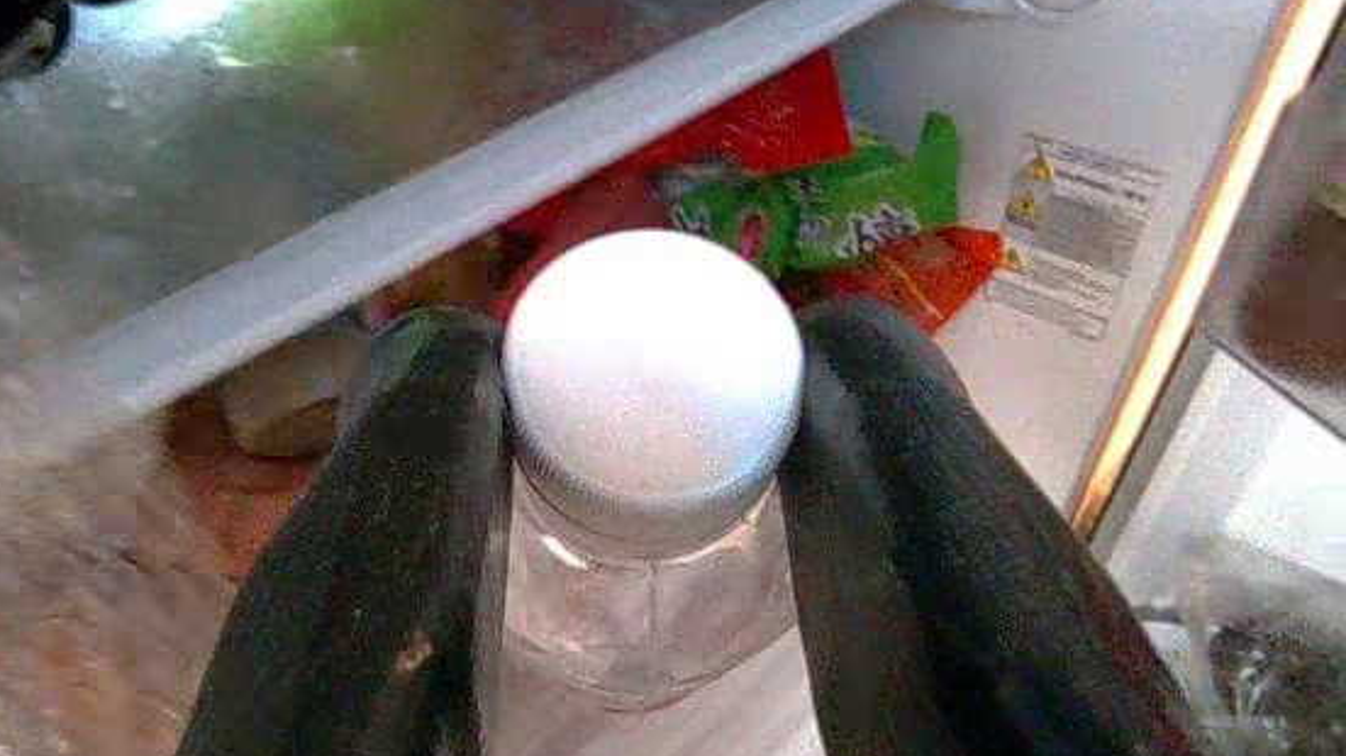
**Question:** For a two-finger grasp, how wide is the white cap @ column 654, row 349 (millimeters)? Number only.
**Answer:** 28

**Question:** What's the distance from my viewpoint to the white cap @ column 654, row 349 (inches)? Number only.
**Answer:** 3.6

